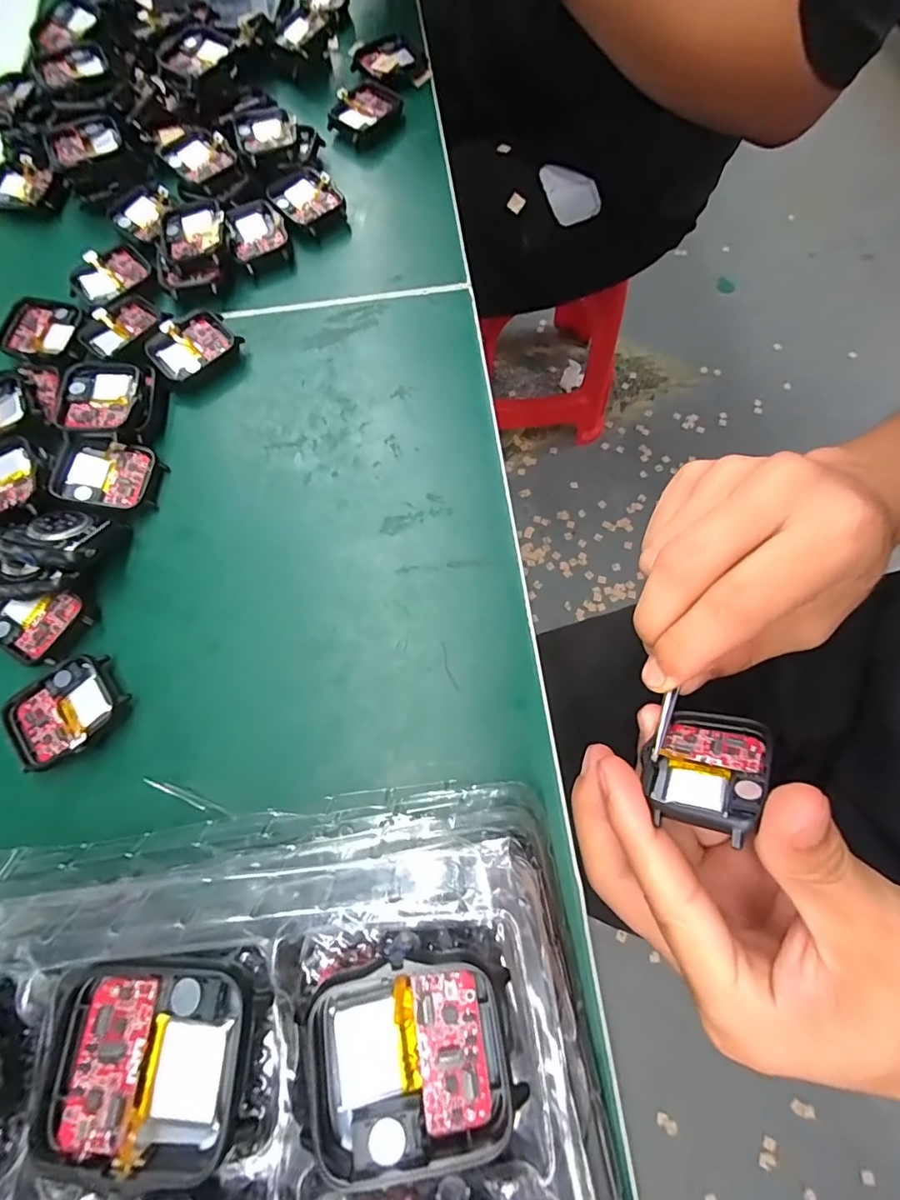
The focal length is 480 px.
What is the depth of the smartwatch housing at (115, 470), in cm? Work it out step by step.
Endpoints: (51, 463), (160, 487)
Real size ≈ 5.6 cm
Apparent size = √((160 − 51)² + (487 − 463)²) = 112 px
Depth = focal length × real size / apparent size = 480 × 5.6 / 112 = 24.0 cm
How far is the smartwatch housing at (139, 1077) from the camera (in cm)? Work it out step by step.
Endpoints: (137, 960), (137, 1194)
Real size ≈ 5.2 cm
Apparent size = 1194 − 960 = 234 px
Depth = focal length × real size / apparent size = 480 × 5.2 / 234 = 10.7 cm
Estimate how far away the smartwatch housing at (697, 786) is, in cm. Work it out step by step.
Endpoints: (736, 717), (736, 848)
Real size ≈ 4.4 cm
Apparent size = 848 − 717 = 131 px
Depth = focal length × real size / apparent size = 480 × 4.4 / 131 = 16.1 cm
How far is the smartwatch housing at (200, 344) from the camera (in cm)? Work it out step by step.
Endpoints: (219, 316), (164, 378)
Real size ≈ 4.5 cm
Apparent size = √((219 − 164)² + (378 − 316)²) = 83 px
Depth = focal length × real size / apparent size = 480 × 4.5 / 83 = 26.0 cm
